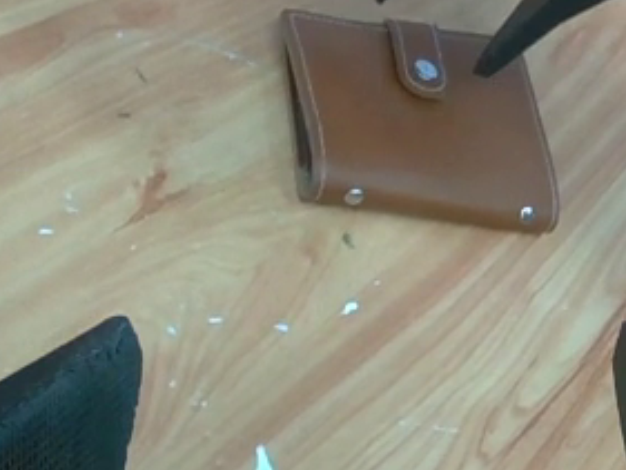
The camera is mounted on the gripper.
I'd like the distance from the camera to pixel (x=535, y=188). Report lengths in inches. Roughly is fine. 14 inches
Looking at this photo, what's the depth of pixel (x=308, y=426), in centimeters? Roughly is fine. 28 centimeters
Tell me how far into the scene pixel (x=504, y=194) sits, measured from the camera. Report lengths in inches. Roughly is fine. 14 inches
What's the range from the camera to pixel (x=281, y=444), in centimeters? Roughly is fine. 28 centimeters
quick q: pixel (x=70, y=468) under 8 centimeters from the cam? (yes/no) no
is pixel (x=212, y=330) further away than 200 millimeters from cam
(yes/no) yes
